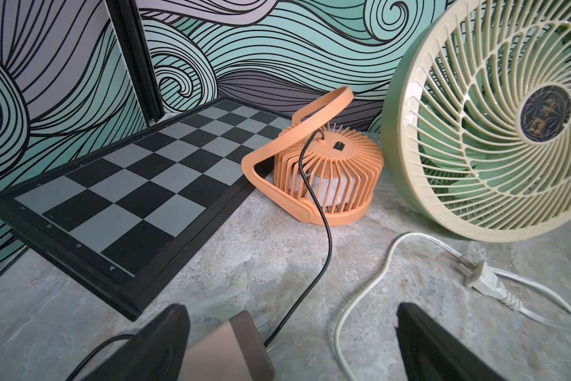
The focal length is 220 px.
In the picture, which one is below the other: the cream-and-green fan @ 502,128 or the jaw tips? the jaw tips
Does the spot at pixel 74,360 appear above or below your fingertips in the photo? below
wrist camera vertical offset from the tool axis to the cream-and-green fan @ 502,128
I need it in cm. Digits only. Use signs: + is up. 4.7
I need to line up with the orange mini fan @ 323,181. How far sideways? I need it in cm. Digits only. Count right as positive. 3.1
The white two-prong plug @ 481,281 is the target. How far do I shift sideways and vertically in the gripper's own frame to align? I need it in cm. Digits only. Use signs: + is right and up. [16.9, -6.7]
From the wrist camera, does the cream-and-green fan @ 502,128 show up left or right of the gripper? right
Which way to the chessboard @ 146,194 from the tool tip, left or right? left
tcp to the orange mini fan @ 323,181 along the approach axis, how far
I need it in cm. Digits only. 13.3
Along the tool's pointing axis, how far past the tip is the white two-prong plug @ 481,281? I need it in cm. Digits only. 7.5
